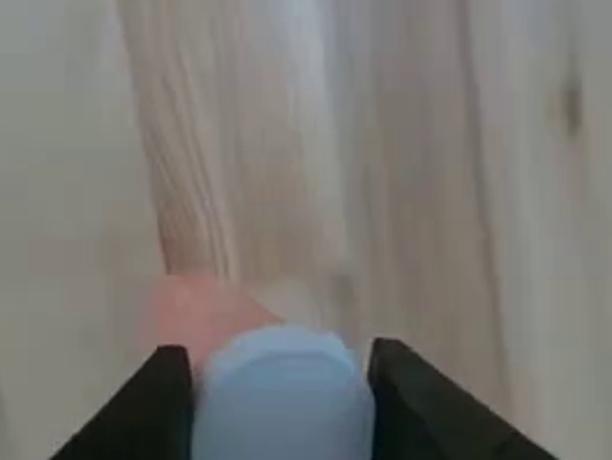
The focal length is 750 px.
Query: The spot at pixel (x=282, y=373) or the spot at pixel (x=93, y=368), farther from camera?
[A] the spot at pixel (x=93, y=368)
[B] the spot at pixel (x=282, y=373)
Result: A
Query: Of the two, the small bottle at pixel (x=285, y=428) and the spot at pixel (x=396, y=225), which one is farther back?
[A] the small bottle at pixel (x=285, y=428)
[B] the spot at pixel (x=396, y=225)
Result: B
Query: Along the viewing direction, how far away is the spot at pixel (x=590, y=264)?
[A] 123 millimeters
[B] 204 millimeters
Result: B
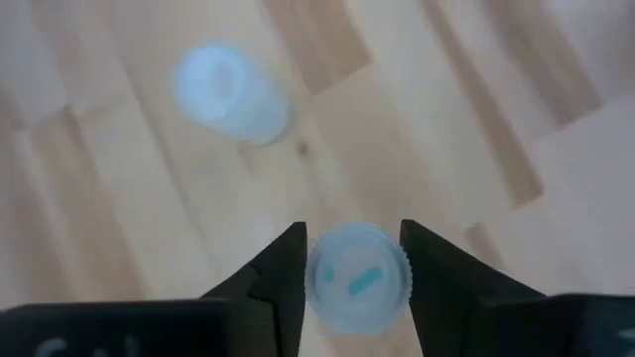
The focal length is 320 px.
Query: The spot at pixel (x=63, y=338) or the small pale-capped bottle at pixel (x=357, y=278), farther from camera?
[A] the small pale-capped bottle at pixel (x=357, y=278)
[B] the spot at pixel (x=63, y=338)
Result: A
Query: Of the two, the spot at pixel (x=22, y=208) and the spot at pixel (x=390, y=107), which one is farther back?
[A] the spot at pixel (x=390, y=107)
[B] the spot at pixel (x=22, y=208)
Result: B
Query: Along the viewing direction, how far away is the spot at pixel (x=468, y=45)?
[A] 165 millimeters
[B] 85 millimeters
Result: A
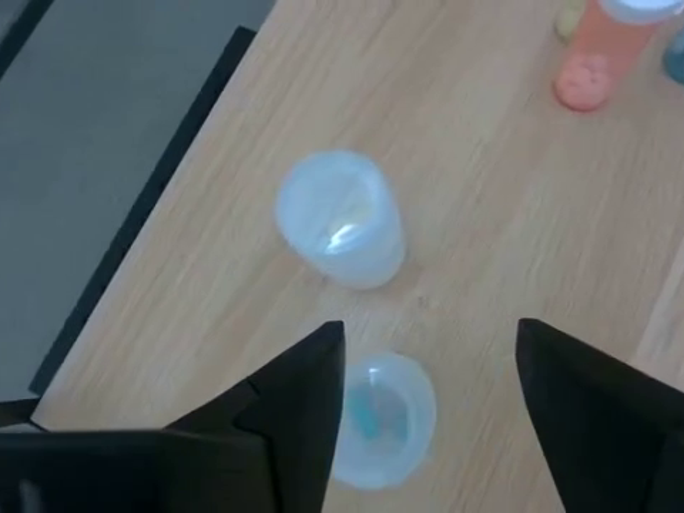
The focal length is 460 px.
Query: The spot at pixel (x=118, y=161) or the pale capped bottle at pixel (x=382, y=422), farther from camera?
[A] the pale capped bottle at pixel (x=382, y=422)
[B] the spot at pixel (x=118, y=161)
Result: B
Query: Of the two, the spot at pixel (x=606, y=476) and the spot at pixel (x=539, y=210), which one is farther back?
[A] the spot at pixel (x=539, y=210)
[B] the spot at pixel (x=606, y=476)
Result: A
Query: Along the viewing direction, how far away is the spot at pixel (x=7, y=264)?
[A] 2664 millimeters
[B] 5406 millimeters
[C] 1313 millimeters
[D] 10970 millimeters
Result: C
